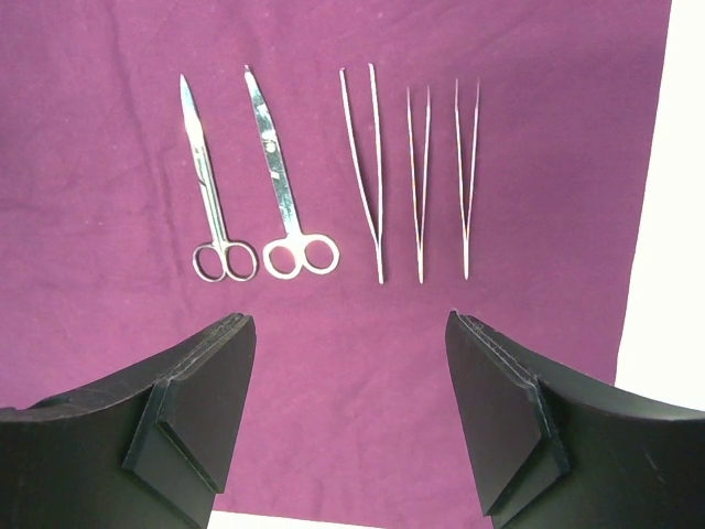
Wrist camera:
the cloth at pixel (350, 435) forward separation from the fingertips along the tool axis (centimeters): 3.5
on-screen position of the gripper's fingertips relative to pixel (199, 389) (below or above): above
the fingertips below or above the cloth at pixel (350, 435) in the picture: above
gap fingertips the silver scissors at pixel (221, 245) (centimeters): 17.8
